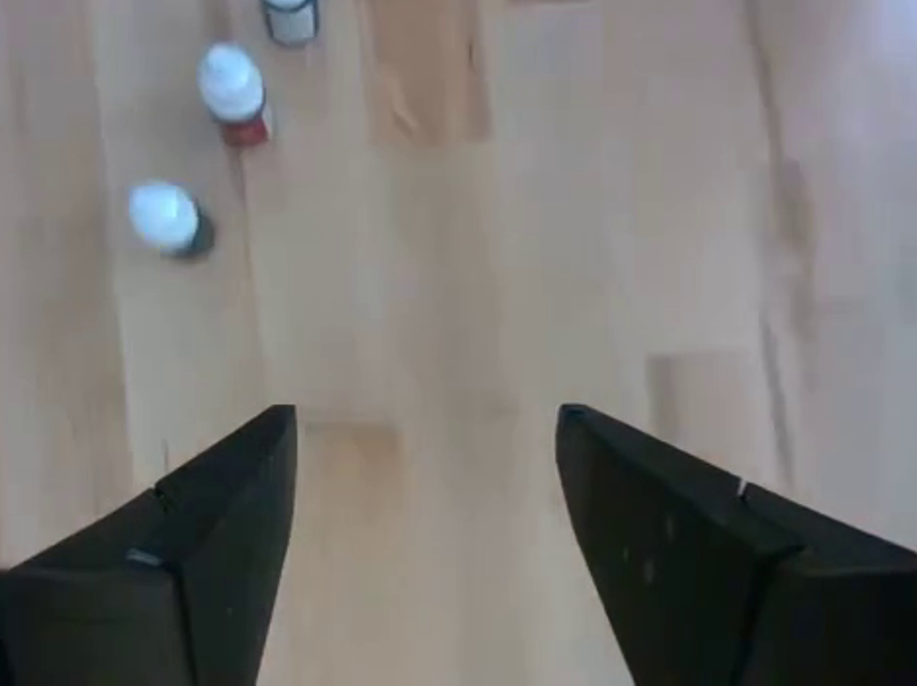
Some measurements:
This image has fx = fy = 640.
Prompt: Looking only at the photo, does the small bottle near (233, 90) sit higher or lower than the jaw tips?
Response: higher

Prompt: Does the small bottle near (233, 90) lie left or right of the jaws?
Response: left

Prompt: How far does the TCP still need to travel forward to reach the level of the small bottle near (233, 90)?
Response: 3.8in

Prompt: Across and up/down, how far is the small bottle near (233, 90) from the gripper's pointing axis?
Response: left 2.1in; up 2.2in

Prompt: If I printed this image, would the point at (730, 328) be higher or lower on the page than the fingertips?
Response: higher

